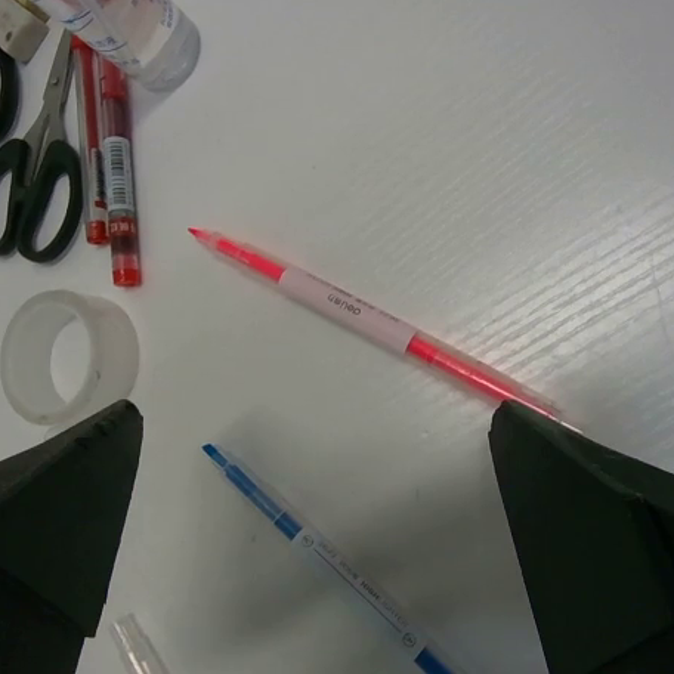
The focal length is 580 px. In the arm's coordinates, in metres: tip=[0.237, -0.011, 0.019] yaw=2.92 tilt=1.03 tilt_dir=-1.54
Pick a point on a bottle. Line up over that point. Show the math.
Bottle: pixel (110, 5)
Where the gripper would land: (360, 412)
Gap right in the picture ≈ -0.067 m
Gap up in the picture ≈ 0.130 m
Picture right, in the arm's axes = (cos(yaw), sin(yaw)) = (cos(2.92), sin(2.92)) = (-0.976, 0.220)
Picture up, in the arm's axes = (-sin(yaw), cos(yaw)) = (-0.220, -0.976)
Move = gap right × picture right + gap up × picture up = -0.067 × (-0.976, 0.220) + 0.130 × (-0.220, -0.976) = (0.037, -0.142) m
Goal = tip + move = (0.237, -0.011) + (0.037, -0.142) = (0.274, -0.153) m
Length of the move = √(0.037² + (-0.142)²) = 0.147 m
Lined up already (within 0.02 m)? 0.147 ≥ 0.02, so no
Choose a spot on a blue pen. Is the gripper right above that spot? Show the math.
Blue pen: pixel (312, 547)
Where the gripper would land: (360, 412)
Gap right in the picture ≈ -0.016 m
Gap up in the picture ≈ -0.042 m
Picture right, in the arm's axes = (cos(yaw), sin(yaw)) = (cos(2.92), sin(2.92)) = (-0.976, 0.220)
Picture up, in the arm's axes = (-sin(yaw), cos(yaw)) = (-0.220, -0.976)
Move = gap right × picture right + gap up × picture up = -0.016 × (-0.976, 0.220) + (-0.042) × (-0.220, -0.976) = (0.025, 0.037) m
Goal = tip + move = (0.237, -0.011) + (0.025, 0.037) = (0.262, 0.026) m
Length of the move = √(0.025² + 0.037²) = 0.045 m
Lined up (within 0.02 m)? 0.045 ≥ 0.02, so no
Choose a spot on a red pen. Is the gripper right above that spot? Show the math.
Red pen: pixel (116, 111)
Where the gripper would land: (360, 412)
Gap right in the picture ≈ -0.094 m
Gap up in the picture ≈ 0.116 m
Picture right, in the arm's axes = (cos(yaw), sin(yaw)) = (cos(2.92), sin(2.92)) = (-0.976, 0.220)
Picture up, in the arm's axes = (-sin(yaw), cos(yaw)) = (-0.220, -0.976)
Move = gap right × picture right + gap up × picture up = -0.094 × (-0.976, 0.220) + 0.116 × (-0.220, -0.976) = (0.066, -0.134) m
Goal = tip + move = (0.237, -0.011) + (0.066, -0.134) = (0.303, -0.145) m
Length of the move = √(0.066² + (-0.134)²) = 0.149 m
Lined up (within 0.02 m)? 0.149 ≥ 0.02, so no
